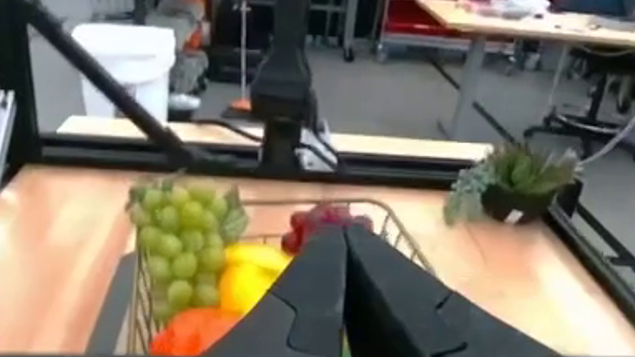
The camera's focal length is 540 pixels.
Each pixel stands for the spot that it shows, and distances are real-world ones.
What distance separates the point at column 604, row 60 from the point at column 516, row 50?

~1.68 m.

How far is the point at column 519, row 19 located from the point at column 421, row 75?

~1.64 m.

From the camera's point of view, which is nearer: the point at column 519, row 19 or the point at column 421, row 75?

The point at column 519, row 19.

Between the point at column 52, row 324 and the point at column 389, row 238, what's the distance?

~0.39 m.

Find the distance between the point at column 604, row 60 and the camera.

~2.98 m.

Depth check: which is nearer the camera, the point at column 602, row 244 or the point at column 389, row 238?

The point at column 389, row 238.

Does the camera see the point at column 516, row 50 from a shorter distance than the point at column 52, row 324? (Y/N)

N.

